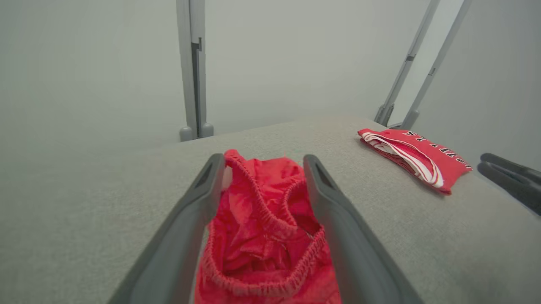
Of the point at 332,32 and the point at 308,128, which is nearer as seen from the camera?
the point at 308,128

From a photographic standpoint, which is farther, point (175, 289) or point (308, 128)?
point (308, 128)

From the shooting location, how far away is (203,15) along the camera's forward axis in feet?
1.73

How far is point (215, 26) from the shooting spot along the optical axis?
555 millimetres

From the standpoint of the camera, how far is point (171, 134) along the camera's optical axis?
2.124 feet

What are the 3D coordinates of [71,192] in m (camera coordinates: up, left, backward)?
(-0.063, 0.261, -0.260)

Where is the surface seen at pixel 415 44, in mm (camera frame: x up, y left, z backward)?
(513, -734, -1028)

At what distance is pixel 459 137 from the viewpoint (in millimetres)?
978

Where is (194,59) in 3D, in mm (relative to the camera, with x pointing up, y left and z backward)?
(244, 217, -585)

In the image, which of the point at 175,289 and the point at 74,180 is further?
the point at 74,180

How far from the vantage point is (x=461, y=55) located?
904 millimetres

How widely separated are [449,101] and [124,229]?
51.95 inches

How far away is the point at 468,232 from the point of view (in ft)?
0.94

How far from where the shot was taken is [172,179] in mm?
295

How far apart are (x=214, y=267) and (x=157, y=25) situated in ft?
1.83

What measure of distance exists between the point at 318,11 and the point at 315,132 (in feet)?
1.55

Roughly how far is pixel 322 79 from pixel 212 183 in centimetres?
85.8

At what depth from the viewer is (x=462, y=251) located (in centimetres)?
25.7

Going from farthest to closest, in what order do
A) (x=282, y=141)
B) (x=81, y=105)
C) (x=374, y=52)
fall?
(x=374, y=52) → (x=81, y=105) → (x=282, y=141)

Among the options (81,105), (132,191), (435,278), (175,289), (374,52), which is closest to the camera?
(175,289)

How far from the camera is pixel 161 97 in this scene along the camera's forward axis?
57.7 centimetres

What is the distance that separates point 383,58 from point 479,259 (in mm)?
959

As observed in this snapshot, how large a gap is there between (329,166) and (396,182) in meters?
0.12
